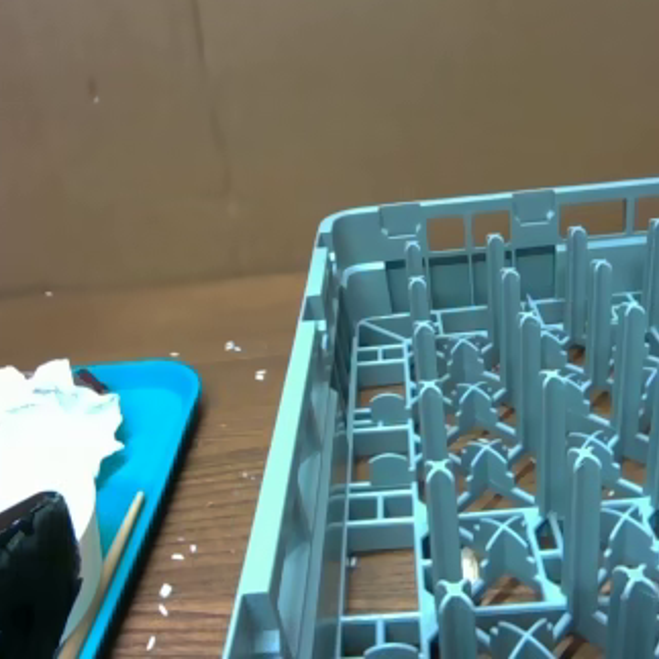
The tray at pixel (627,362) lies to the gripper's right.
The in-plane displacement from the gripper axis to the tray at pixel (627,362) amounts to 12 centimetres right and 10 centimetres down.
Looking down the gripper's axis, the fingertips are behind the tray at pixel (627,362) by 22 centimetres.
